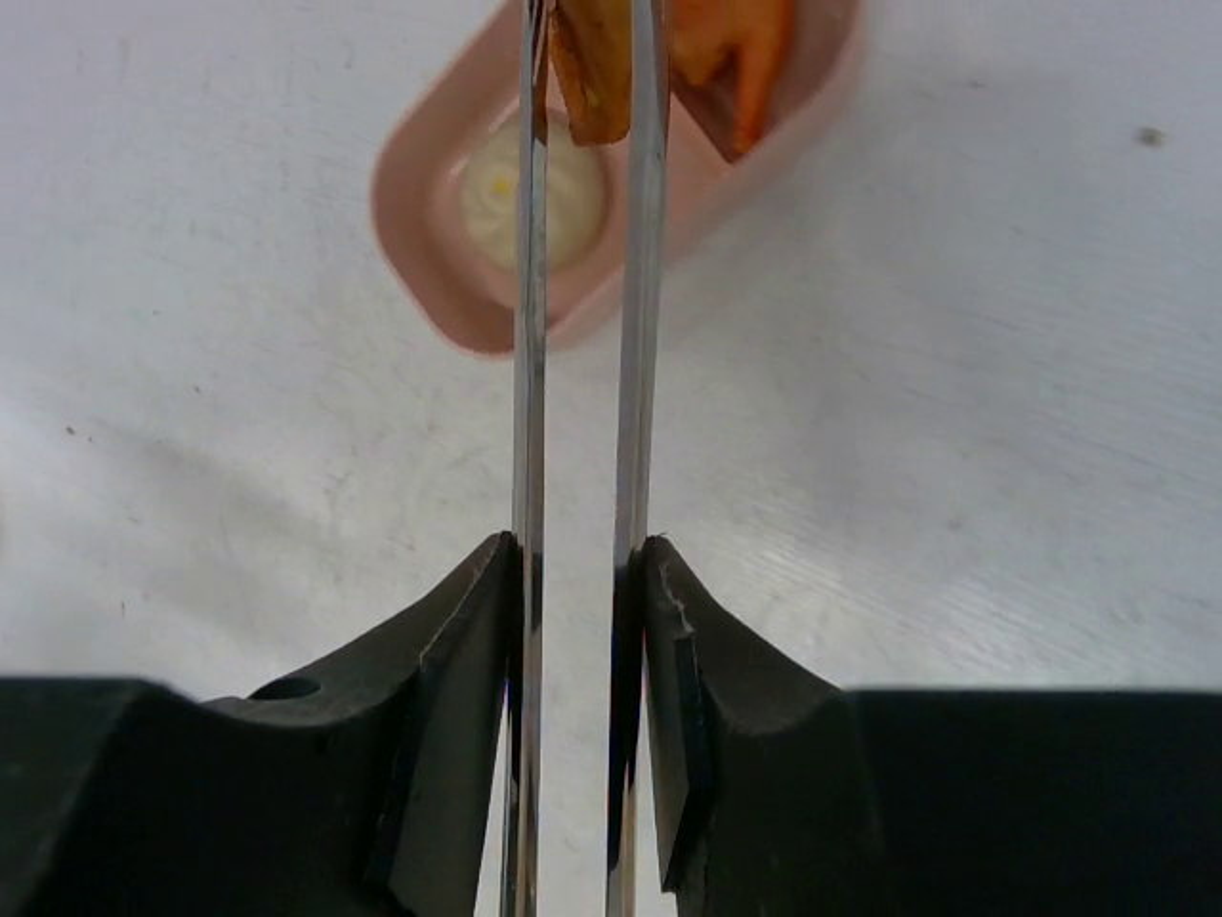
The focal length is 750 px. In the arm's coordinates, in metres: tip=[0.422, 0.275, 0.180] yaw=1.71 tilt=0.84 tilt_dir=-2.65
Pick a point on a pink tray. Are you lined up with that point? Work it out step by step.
Pink tray: pixel (464, 295)
Where the gripper would land, going straight down: (741, 471)
Error right in the picture: about -0.112 m
Error up in the picture: about 0.070 m
Picture right, in the arm's axes = (cos(yaw), sin(yaw)) = (cos(1.71), sin(1.71)) = (-0.139, 0.990)
Picture up, in the arm's axes = (-sin(yaw), cos(yaw)) = (-0.990, -0.139)
Move = error right * picture right + error up * picture up = -0.112 * (-0.139, 0.990) + 0.070 * (-0.990, -0.139) = (-0.054, -0.121) m
Goal = tip + move = (0.422, 0.275) + (-0.054, -0.121) = (0.368, 0.154) m
Length of the move = sqrt((-0.054)^2 + (-0.121)^2) = 0.133 m
Lined up (within 0.02 m)? 0.133 >= 0.02, so no
